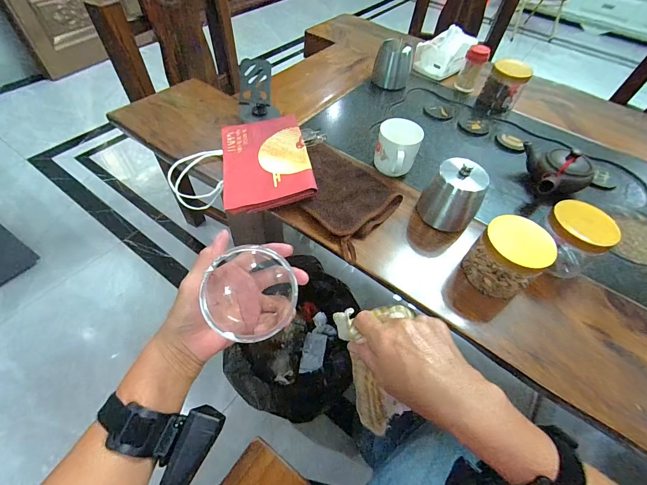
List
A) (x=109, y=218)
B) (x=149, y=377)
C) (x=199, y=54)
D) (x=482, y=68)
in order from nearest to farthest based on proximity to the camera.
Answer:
(x=149, y=377), (x=482, y=68), (x=199, y=54), (x=109, y=218)

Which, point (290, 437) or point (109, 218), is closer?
point (290, 437)

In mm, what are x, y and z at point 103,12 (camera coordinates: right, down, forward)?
(-518, -542, 733)

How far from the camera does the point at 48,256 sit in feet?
3.810

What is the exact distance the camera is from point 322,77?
2.480 feet

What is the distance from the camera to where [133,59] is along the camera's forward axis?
2.682 ft

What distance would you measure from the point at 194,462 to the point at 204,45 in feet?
3.568

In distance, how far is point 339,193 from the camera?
49.8cm

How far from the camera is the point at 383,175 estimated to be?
55.5 centimetres

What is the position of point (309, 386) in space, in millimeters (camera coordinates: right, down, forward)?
(-30, 309, 670)

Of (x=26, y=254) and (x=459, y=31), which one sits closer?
(x=459, y=31)

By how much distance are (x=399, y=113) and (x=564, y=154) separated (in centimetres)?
31.3

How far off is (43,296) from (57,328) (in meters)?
0.137

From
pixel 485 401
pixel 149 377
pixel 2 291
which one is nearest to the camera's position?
pixel 485 401

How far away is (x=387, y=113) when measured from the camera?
676 mm

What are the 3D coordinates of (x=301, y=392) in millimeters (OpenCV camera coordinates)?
(-47, 320, 665)

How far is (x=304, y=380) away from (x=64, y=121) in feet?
6.212

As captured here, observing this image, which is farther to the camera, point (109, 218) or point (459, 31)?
point (109, 218)

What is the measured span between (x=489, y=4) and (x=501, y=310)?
1.445 meters

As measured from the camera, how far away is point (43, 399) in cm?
93.2

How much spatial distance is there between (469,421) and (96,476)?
11.81 inches

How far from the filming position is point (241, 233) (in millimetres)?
844

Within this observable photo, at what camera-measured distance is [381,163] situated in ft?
1.776
